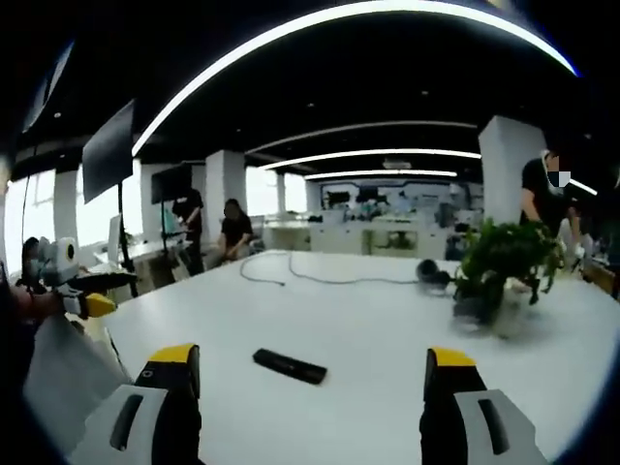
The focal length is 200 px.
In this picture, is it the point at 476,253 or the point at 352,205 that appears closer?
the point at 476,253

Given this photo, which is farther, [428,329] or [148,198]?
[148,198]

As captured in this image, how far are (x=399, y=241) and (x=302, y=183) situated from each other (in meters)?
3.366

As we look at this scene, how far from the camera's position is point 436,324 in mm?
433

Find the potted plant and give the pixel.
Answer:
[499, 266]

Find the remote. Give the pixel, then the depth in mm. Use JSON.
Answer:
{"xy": [290, 366], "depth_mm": 332}

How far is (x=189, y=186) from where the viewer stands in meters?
1.638

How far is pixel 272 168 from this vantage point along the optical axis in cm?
552.1

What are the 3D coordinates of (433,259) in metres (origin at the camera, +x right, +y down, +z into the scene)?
(1.623, 0.119, 2.369)

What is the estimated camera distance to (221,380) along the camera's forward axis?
297 mm

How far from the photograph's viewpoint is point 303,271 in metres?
0.942

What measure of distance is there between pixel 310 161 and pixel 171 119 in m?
4.307

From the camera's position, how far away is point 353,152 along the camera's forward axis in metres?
4.614

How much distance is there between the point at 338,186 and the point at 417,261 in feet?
17.336

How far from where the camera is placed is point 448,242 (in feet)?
7.653

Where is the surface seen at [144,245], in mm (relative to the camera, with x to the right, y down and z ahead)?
(-2202, -61, 2059)

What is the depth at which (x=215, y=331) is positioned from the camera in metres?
0.455

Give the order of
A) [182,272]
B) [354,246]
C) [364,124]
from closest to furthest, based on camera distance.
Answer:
1. [182,272]
2. [354,246]
3. [364,124]

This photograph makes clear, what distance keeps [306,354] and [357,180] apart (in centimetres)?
594.9
